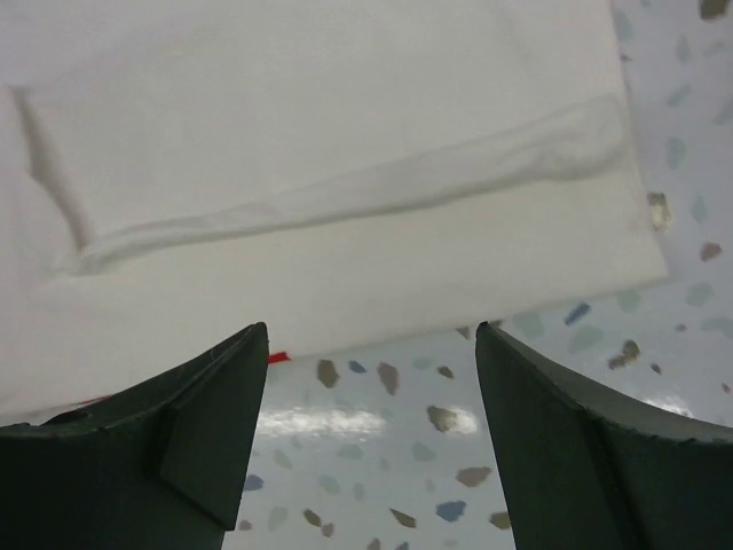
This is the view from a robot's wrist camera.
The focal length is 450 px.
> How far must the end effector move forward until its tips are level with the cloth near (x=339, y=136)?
173 millimeters
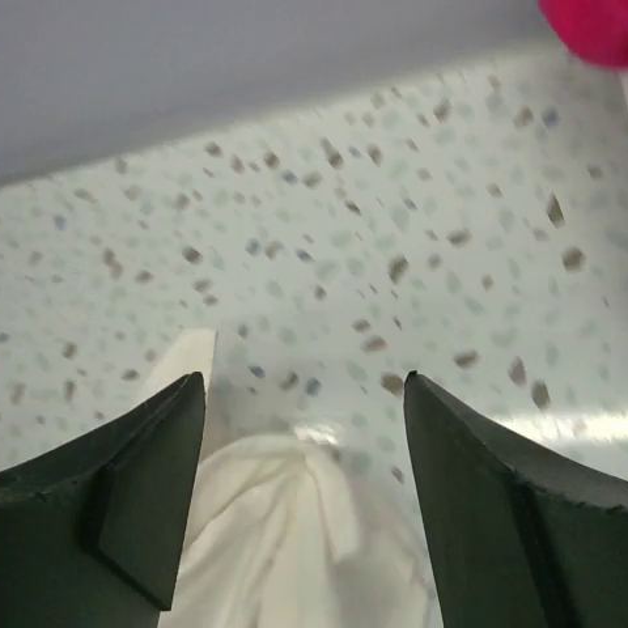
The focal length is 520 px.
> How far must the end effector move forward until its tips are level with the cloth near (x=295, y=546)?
45 millimeters
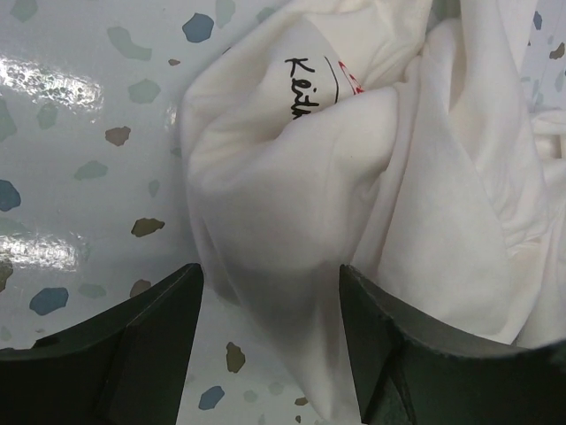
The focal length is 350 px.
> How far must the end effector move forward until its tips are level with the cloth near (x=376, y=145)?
41 millimeters
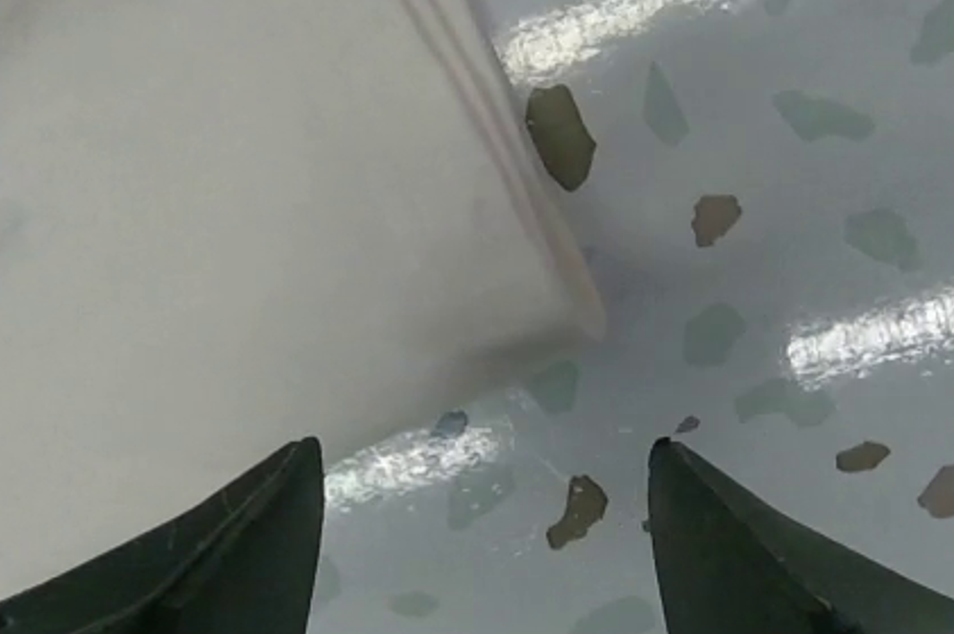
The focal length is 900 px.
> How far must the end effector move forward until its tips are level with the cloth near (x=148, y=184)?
72 millimeters
